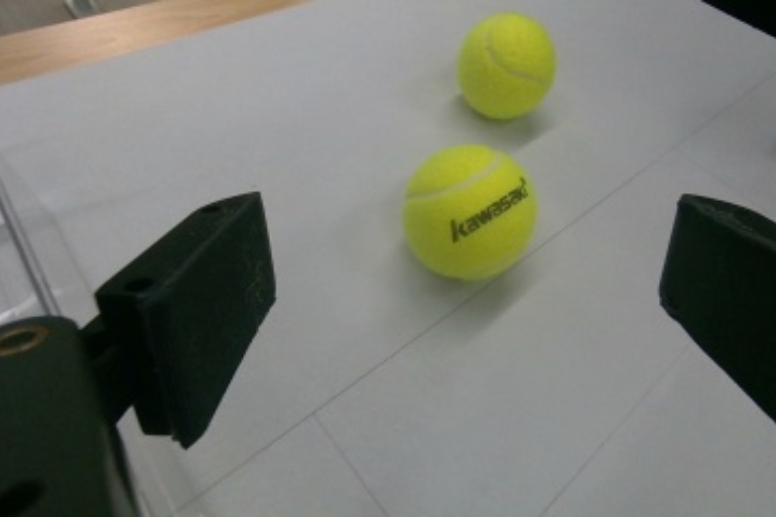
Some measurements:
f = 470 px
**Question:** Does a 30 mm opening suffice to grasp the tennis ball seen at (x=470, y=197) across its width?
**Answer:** no

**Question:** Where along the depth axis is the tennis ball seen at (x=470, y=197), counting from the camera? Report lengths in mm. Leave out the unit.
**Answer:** 205

